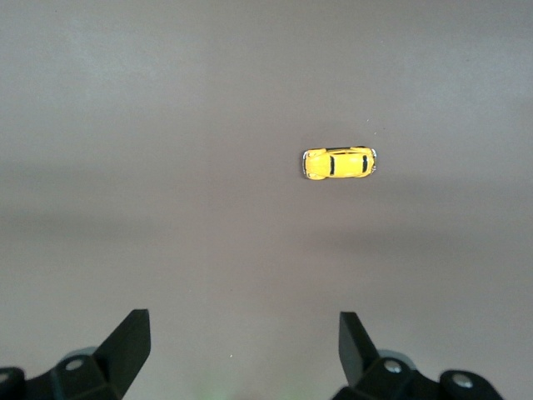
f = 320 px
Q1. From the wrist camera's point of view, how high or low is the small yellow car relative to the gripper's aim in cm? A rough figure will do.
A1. Up: 8 centimeters

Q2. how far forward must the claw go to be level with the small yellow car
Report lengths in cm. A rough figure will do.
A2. ~33 centimeters

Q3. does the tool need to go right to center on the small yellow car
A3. Yes

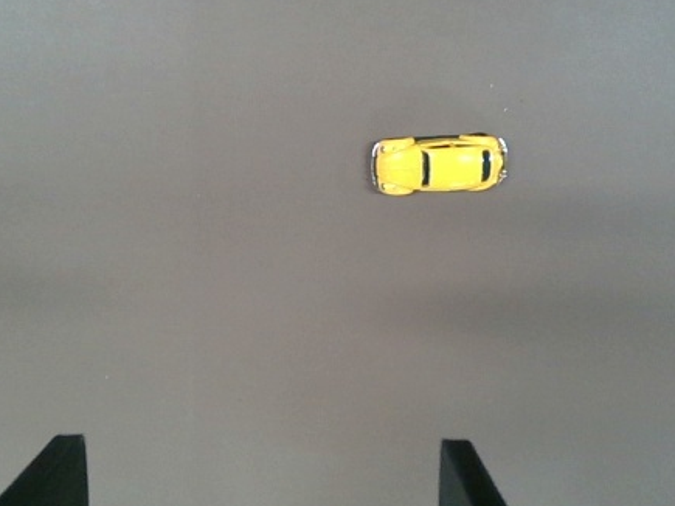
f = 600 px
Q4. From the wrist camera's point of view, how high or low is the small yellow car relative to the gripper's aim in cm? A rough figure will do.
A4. Up: 8 centimeters

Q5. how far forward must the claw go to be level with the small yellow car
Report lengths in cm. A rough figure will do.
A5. ~33 centimeters

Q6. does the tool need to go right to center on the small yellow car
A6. Yes

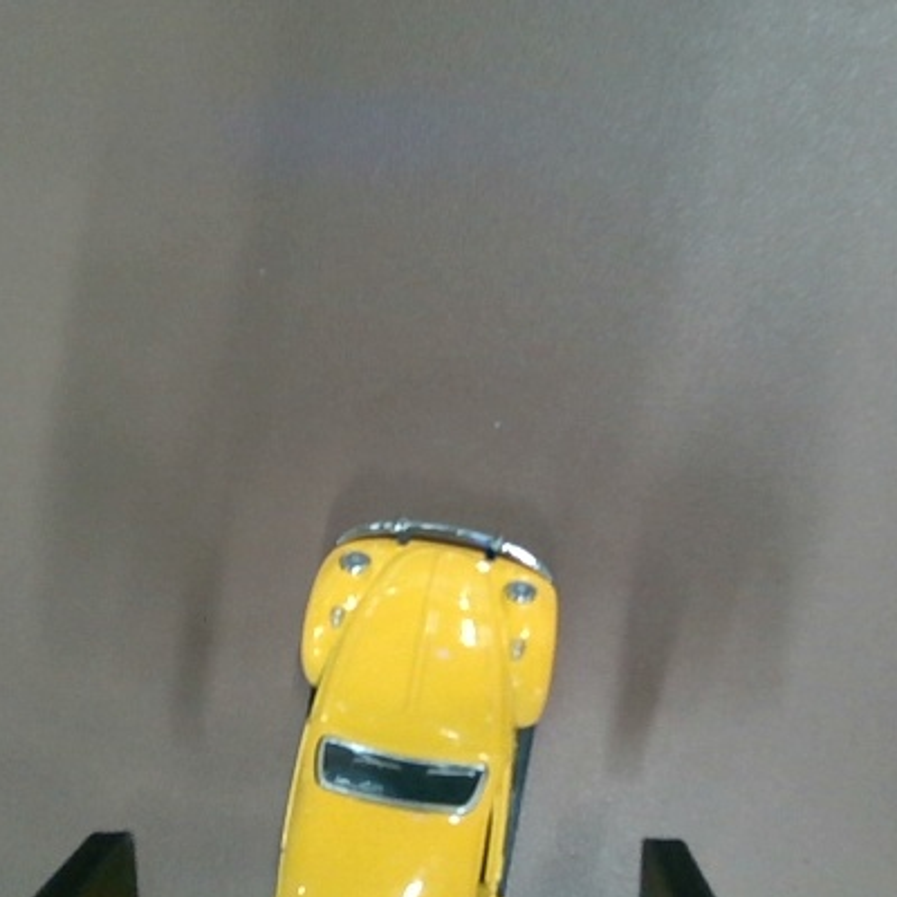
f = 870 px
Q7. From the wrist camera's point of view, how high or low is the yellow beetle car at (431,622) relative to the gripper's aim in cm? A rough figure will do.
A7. Up: 5 centimeters

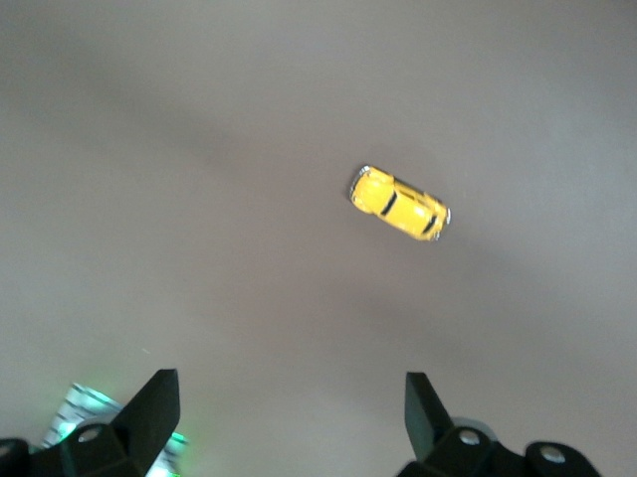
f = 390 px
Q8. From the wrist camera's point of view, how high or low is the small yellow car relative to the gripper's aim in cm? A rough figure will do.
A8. Up: 8 centimeters

